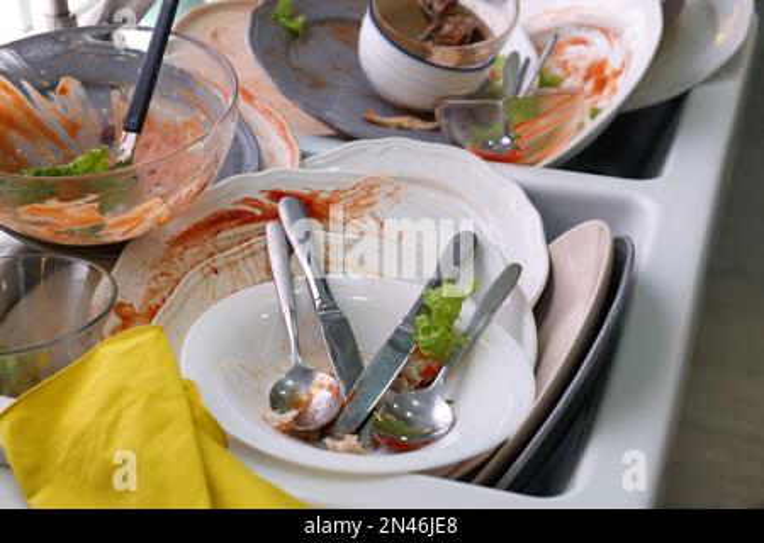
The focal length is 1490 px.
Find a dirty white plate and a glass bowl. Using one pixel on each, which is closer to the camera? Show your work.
Dirty white plate: at (362, 201), depth: about 101.2 cm
Glass bowl: at (515, 124), depth: about 113.6 cm
Comparison: 101.2 < 113.6
Closer: dirty white plate
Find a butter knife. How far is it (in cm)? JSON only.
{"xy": [398, 345], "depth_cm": 88.1}
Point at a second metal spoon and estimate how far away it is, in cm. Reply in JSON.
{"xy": [299, 377], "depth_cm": 87.7}
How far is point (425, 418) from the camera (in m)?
0.85
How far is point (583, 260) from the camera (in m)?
0.92
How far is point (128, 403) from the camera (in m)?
0.80
